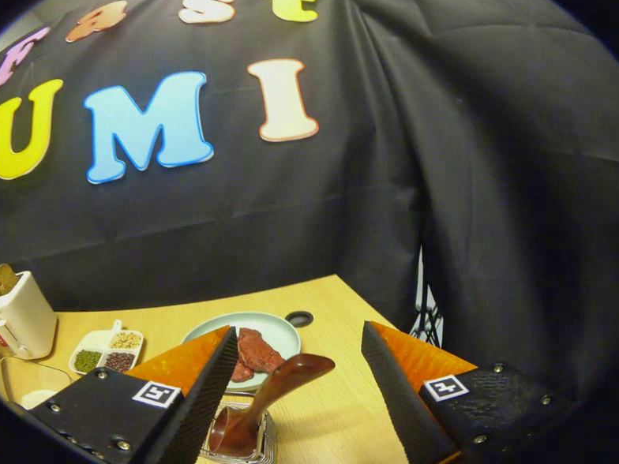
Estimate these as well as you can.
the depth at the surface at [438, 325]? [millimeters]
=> 797 millimeters
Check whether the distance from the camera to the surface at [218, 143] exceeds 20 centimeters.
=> yes
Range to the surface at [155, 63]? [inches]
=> 17.3 inches
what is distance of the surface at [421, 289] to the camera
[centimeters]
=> 80.3 centimeters
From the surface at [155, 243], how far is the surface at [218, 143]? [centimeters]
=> 32.3 centimeters
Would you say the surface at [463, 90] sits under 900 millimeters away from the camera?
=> yes
